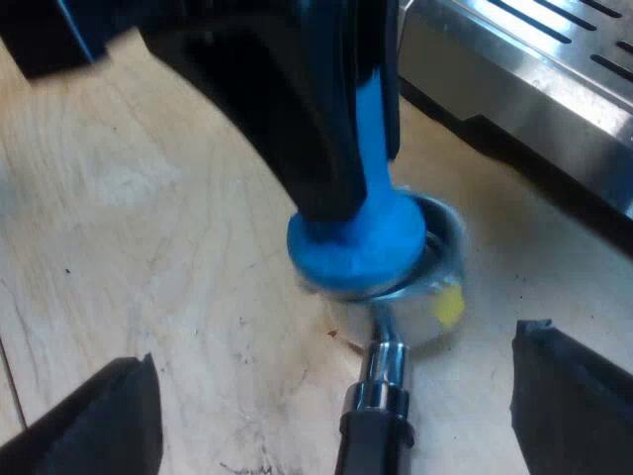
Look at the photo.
What depth does the camera see the spot at (436, 119) at? Reply in plain English.
=> Somewhere near 33.2 cm.
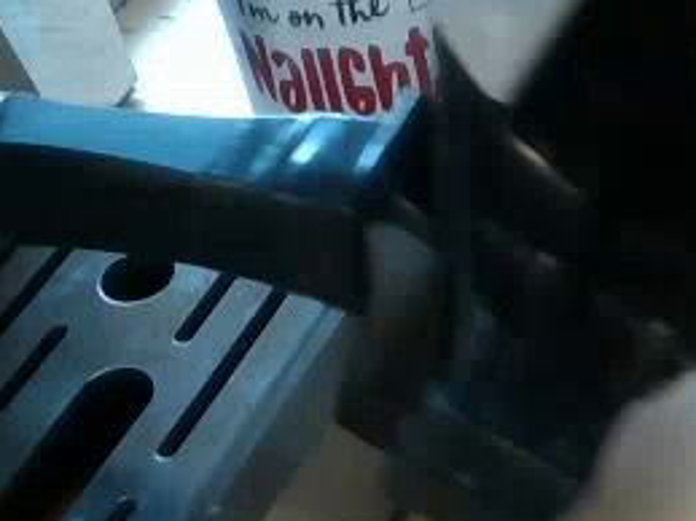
What depth does the camera see the slotted drip tray @ (4, 471) at? Reply in plain English.
=> Somewhere near 38.0 cm.
